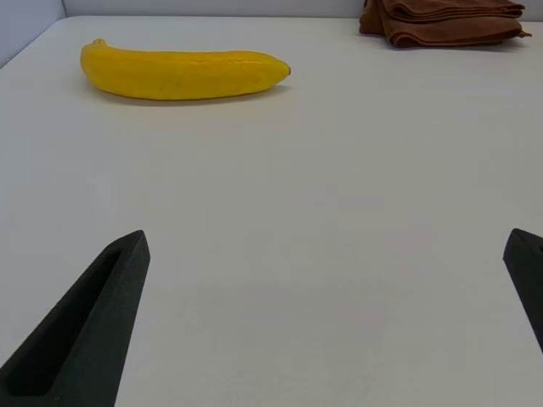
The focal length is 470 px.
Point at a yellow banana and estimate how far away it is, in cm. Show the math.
Position in the image: (162, 75)
Edges: (81, 65), (278, 82)
Size in pixels = sqrt((278 - 81)^2 + (82 - 65)^2) = 198 px
Real size: about 17.0 cm
Depth = focal length * real size / size in pixels = 470 * 17.0 / 198 = 40.4 cm
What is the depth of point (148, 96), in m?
0.39
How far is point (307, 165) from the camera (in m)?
0.33
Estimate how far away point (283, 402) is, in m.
0.19
